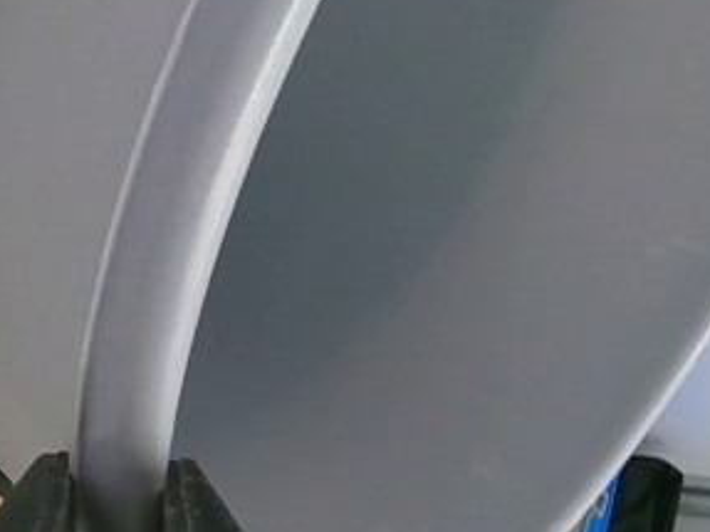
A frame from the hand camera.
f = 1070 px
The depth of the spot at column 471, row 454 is 29.7cm.
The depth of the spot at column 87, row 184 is 13.4cm.
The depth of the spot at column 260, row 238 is 30.0cm.
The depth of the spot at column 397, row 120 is 31.0cm.
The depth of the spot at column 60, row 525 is 10.8cm.
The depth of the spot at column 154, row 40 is 12.7cm.
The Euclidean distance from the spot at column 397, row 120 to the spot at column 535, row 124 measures 3.8cm.
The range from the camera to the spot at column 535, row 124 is 31.5cm.
